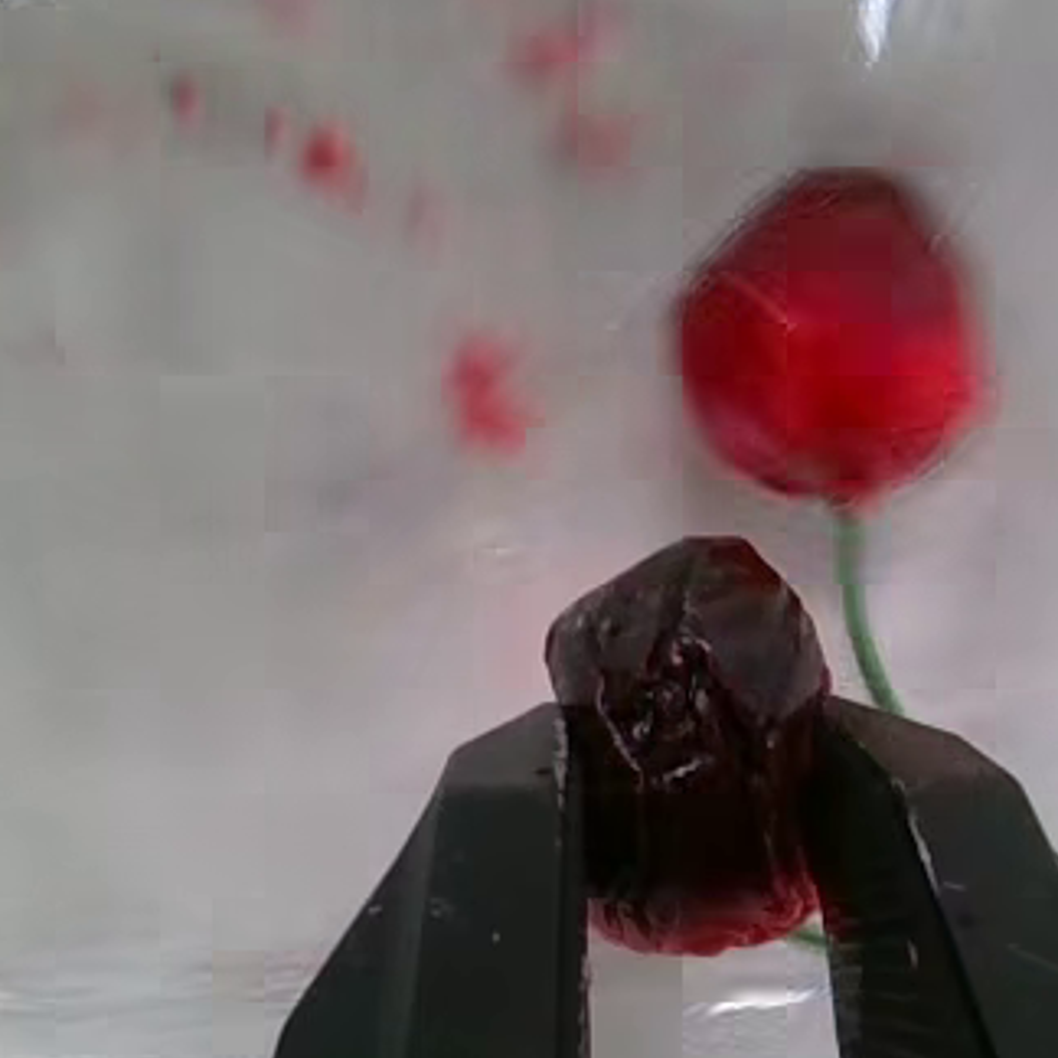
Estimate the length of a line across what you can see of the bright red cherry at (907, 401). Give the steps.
Actual span: about 2.8 cm
Endpoints: (772, 491), (984, 351)
Span in pixels = sqrt((984 - 772)^2 + (491 - 351)^2) = 254 px
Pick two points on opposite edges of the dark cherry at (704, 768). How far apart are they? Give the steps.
Actual span: about 3.1 cm
Endpoints: (667, 549), (736, 948)
Span in pixels = sqrt((736 - 667)^2 + (948 - 549)^2) = 405 px
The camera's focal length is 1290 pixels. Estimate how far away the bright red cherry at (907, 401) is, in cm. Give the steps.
Distance from the camera = focal length * actual span / span in pixels = 1290 * 2.8 / 254 = 14.2 cm
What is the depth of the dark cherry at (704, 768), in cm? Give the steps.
Distance from the camera = focal length * actual span / span in pixels = 1290 * 3.1 / 405 = 9.9 cm
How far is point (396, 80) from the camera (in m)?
0.128
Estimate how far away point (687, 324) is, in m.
0.136
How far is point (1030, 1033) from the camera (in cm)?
6.2
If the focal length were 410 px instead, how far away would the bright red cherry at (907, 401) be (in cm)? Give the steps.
Distance from the camera = focal length * actual span / span in pixels = 410 * 2.8 / 254 = 4.5 cm
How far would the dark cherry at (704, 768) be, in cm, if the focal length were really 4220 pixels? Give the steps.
Distance from the camera = focal length * actual span / span in pixels = 4220 * 3.1 / 405 = 32.3 cm
